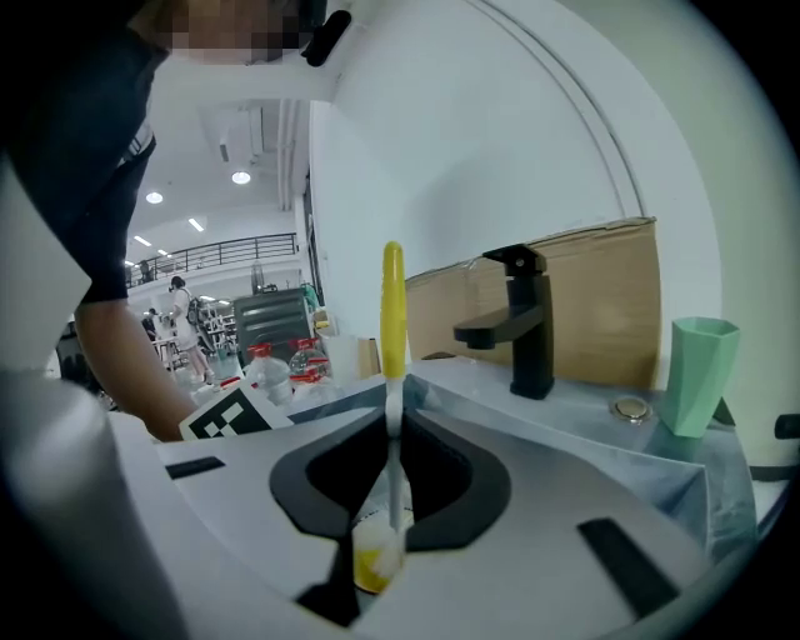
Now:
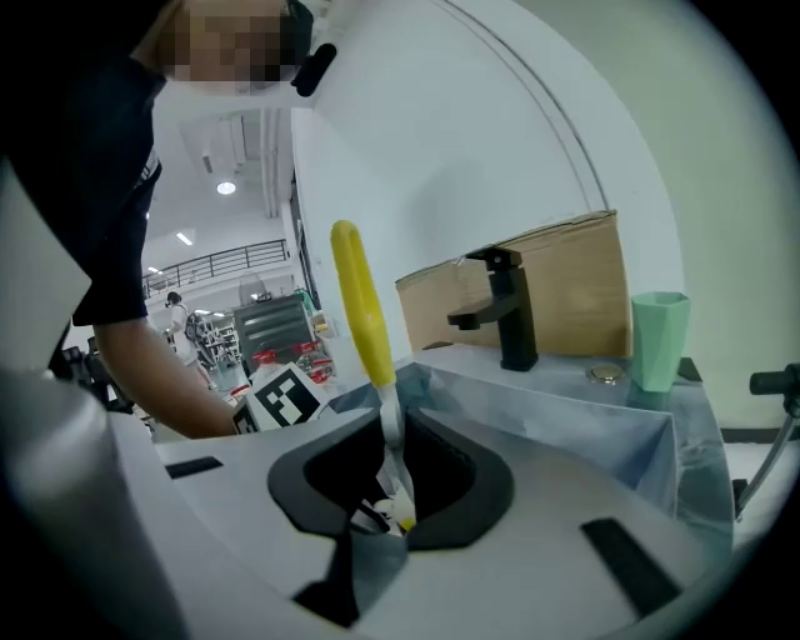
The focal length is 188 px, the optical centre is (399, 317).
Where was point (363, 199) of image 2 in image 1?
[373, 194]
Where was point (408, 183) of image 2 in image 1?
[420, 177]
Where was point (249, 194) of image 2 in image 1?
[263, 185]
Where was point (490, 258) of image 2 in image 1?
[511, 260]
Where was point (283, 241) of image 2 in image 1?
[293, 235]
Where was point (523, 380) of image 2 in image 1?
[537, 412]
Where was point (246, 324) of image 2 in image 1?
[245, 314]
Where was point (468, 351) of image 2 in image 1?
[471, 366]
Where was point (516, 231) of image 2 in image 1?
[539, 235]
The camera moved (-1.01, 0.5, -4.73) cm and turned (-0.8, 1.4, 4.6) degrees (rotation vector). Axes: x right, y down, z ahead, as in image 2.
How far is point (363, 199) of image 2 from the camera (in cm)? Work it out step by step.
In image 1: (373, 194)
Lens distortion: too large to triangulate
Estimated depth ≈ 75.7 cm
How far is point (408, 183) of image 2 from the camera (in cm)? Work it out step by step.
In image 1: (420, 177)
Lens distortion: too large to triangulate
Estimated depth ≈ 51.3 cm
